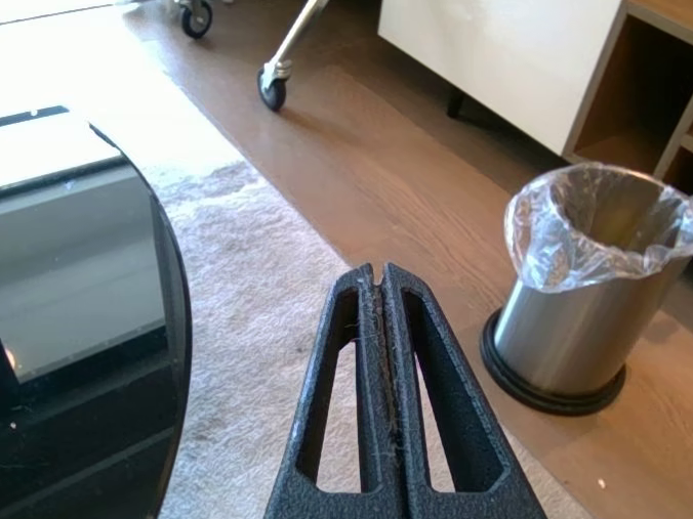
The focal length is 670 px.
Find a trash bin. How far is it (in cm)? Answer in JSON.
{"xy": [604, 253], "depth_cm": 79.7}
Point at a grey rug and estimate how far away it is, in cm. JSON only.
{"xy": [249, 243], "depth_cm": 124.0}
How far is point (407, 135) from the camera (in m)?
1.55
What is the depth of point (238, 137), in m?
1.49
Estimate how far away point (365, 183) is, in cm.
140.4
